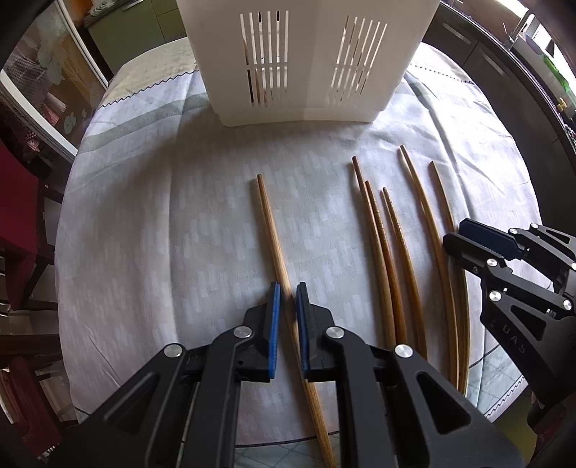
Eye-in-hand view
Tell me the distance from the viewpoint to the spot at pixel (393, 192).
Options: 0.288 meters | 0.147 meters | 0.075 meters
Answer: 0.147 meters
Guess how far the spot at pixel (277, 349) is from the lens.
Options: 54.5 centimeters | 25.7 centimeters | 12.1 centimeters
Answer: 12.1 centimeters
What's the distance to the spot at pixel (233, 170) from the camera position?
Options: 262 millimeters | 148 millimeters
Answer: 148 millimeters
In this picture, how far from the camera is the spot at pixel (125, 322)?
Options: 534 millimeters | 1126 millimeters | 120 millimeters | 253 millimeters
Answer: 120 millimeters
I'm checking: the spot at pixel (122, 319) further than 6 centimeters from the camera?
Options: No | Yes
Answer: Yes
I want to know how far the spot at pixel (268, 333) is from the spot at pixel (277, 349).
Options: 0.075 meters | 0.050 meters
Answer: 0.050 meters
